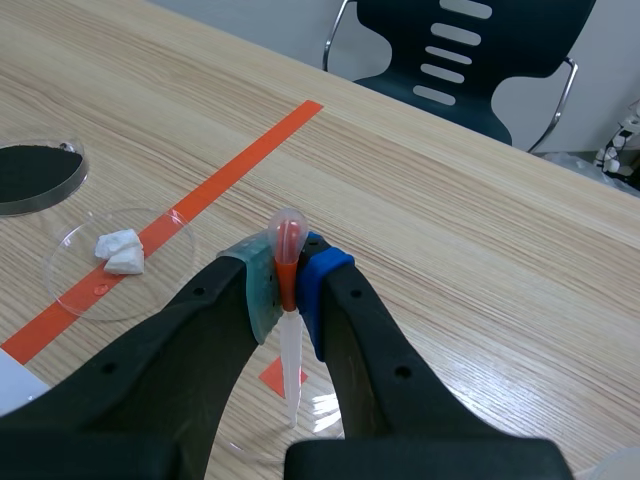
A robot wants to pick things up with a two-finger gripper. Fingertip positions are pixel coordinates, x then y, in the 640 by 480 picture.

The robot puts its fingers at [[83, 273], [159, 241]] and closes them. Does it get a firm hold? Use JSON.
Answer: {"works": true}

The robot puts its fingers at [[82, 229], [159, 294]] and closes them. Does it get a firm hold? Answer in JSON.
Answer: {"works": true}

